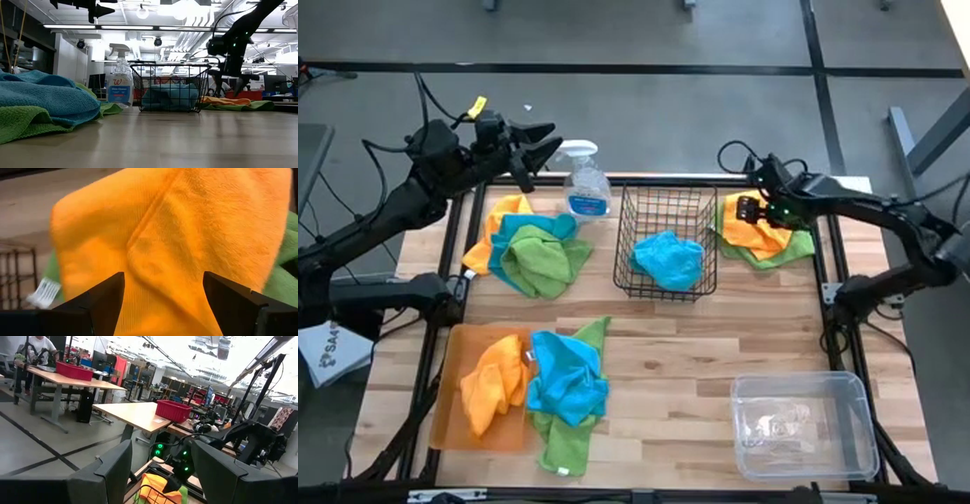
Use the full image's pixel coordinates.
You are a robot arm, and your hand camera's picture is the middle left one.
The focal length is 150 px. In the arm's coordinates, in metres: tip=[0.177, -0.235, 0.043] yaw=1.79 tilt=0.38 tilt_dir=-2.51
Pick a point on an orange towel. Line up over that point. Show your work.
Orange towel: pixel (177, 238)
Where the gripper would land: (168, 273)
Error right in the picture ≈ 0.008 m
Error up in the picture ≈ 0.030 m
Picture right, in the arm's axes = (cos(yaw), sin(yaw)) = (cos(1.79), sin(1.79)) = (-0.217, 0.976)
Picture up, in the arm's axes = (-sin(yaw), cos(yaw)) = (-0.976, -0.217)
Move = error right · picture right + error up · picture up = 0.008 · (-0.217, 0.976) + 0.030 · (-0.976, -0.217) = (-0.031, 0.001) m
Goal = tip + move = (0.177, -0.235) + (-0.031, 0.001) = (0.146, -0.234) m
Length of the move = √((-0.031)² + 0.001²) = 0.031 m
Lined up before moving (within 0.02 m)? 0.031 ≥ 0.02, so no
